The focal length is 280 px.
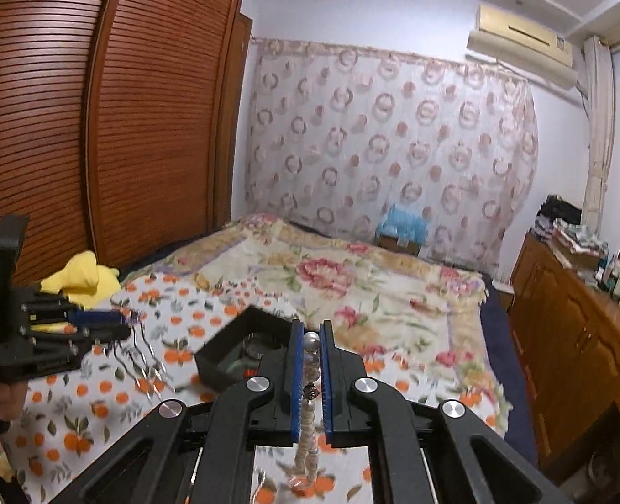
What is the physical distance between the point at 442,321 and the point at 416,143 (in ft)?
4.539

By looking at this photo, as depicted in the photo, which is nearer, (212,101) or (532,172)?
(212,101)

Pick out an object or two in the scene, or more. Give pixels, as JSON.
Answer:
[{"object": "pearl necklace", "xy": [308, 446]}]

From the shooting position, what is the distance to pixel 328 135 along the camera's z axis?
2025 mm

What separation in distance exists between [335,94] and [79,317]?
84.72 inches

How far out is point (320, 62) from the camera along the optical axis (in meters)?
1.832

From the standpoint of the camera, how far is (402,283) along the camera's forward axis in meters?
1.223

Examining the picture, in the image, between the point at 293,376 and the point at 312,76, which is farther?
the point at 312,76

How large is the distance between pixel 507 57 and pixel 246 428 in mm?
2387

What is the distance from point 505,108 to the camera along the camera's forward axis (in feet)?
4.768

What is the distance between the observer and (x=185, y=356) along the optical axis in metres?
0.359

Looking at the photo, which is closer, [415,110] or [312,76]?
[415,110]

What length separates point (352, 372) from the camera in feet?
0.286

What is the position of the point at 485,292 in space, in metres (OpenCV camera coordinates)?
(0.866, 0.193, 1.190)

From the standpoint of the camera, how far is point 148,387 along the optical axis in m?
0.296

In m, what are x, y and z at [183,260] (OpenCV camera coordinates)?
(-0.497, 0.030, 1.028)

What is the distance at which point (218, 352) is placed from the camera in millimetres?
347

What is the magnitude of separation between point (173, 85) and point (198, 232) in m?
0.765
